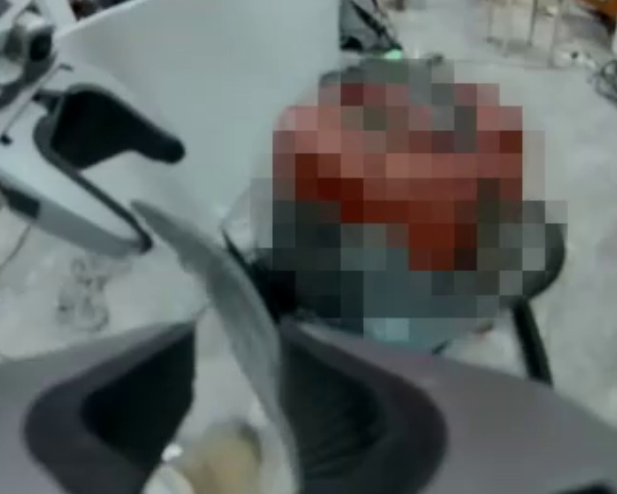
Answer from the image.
The spot at pixel column 457, row 38 further away than the spot at pixel column 231, row 394? True or false?
Answer: true
Tell me the distance between the spot at pixel column 241, row 93 and the spot at pixel column 457, row 38. (Unit: cm) A rough figure will do.
Answer: 170
Which one is closer to the lens, the spot at pixel column 241, row 93 or the spot at pixel column 311, row 36, in this image?
Answer: spot at pixel column 241, row 93
